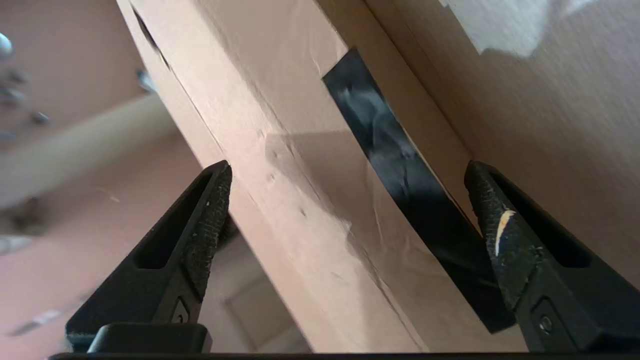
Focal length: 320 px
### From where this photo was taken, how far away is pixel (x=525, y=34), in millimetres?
Approx. 161 millimetres

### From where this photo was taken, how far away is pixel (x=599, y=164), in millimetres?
Approx. 161 millimetres

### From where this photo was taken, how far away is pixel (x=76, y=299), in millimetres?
Approx. 1278 millimetres

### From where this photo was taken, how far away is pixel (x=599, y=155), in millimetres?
Approx. 160 millimetres

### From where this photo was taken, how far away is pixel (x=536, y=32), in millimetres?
Approx. 157 millimetres

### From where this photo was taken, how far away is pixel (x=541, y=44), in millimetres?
Approx. 158 millimetres

